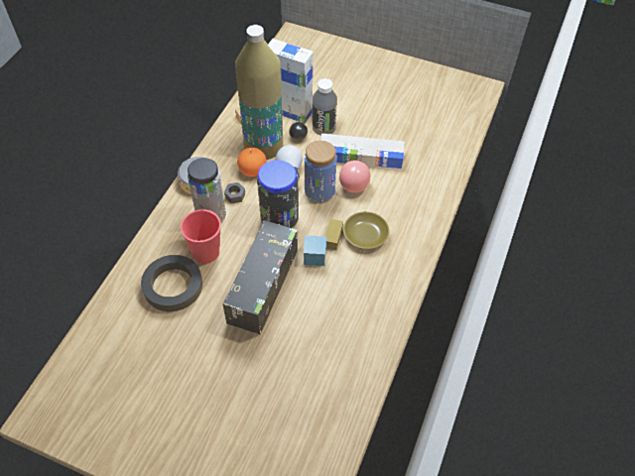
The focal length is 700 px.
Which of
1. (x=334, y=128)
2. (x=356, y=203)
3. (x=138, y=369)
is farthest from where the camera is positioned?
(x=334, y=128)

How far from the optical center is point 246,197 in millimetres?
1466

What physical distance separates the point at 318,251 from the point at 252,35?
0.422 metres

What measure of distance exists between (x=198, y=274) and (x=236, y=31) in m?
1.668

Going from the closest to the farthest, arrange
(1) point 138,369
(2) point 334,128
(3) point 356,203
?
(1) point 138,369 < (3) point 356,203 < (2) point 334,128

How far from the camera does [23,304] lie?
2.020 metres

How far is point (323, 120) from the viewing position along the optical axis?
1.531 m

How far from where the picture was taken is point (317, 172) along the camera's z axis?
4.519 feet

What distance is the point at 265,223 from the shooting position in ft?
4.385

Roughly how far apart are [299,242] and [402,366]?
680 mm

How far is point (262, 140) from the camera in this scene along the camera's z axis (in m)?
1.477

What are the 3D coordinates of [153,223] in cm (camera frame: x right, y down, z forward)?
(-33.5, -2.9, 142.4)

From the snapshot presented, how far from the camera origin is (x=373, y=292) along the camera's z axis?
1.336 metres

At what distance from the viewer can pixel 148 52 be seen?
2663 millimetres

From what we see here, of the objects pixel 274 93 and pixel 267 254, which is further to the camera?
pixel 274 93

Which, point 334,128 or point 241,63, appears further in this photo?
point 334,128

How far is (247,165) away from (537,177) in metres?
1.234

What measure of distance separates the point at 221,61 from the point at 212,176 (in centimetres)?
144.8

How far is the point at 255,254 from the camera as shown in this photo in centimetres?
129.5

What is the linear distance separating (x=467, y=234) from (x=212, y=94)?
105.0 cm

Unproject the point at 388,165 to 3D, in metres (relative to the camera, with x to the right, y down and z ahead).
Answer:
(0.153, -0.157, 1.503)

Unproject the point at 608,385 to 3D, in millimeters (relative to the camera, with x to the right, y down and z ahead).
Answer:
(791, 400, 1896)

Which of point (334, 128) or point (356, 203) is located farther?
point (334, 128)
